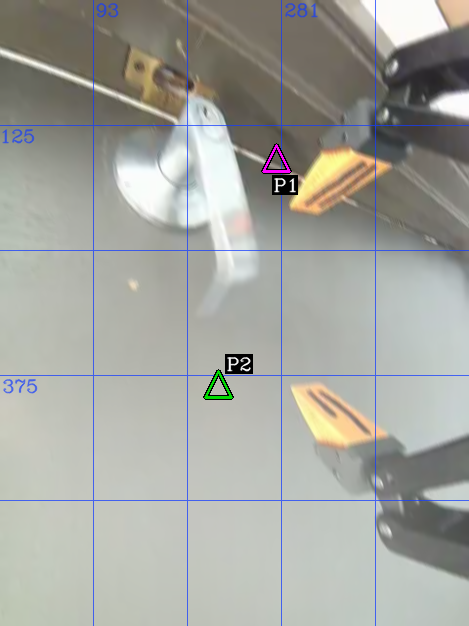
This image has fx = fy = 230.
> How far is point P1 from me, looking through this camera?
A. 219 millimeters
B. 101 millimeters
A
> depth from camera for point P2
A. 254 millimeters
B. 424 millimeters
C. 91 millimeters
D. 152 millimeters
D
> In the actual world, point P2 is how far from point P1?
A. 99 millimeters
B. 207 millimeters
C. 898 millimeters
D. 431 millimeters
B
